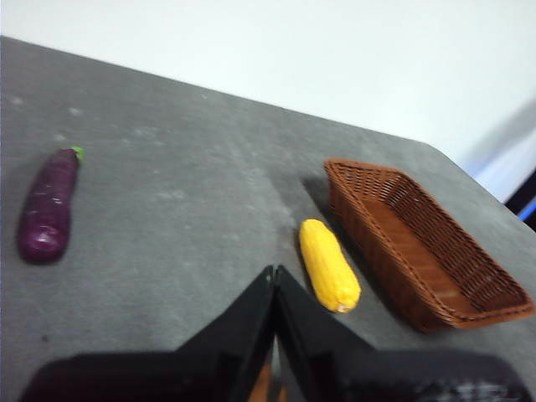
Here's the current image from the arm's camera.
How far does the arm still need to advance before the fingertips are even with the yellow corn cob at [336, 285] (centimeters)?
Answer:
21 cm
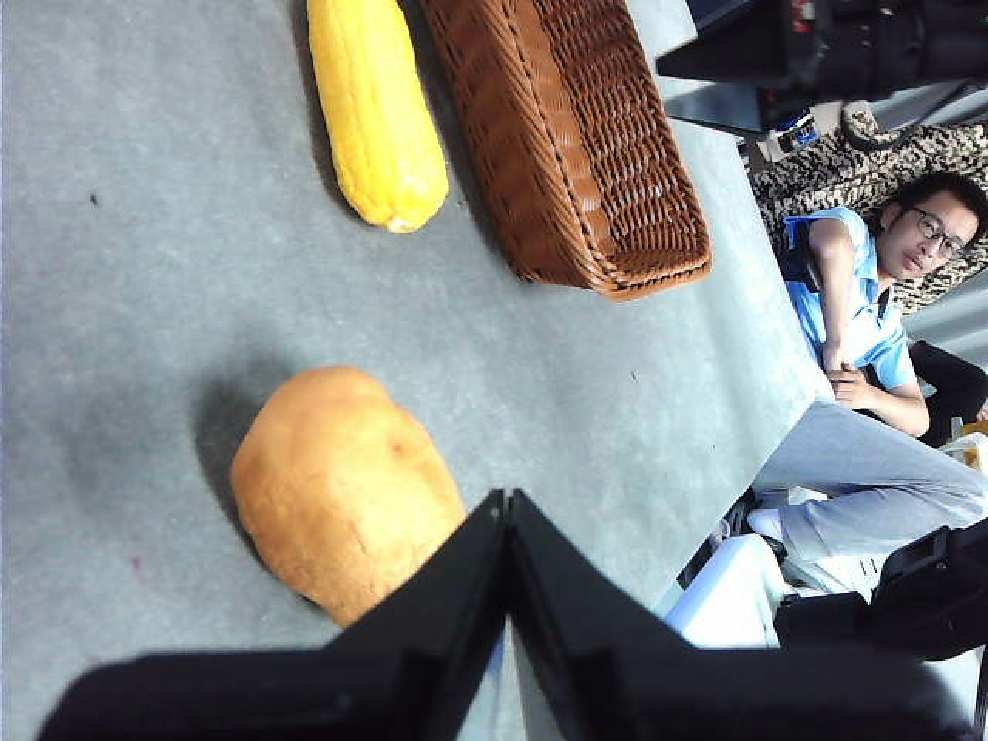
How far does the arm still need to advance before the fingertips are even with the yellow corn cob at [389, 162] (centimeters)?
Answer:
17 cm
